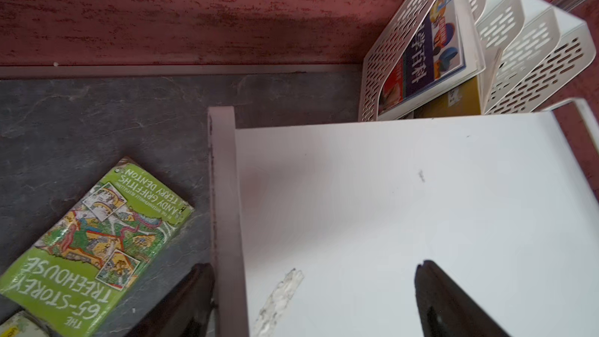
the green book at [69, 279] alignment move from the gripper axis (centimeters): left 32.7 and down 22.7
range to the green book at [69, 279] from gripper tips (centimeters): 42.7
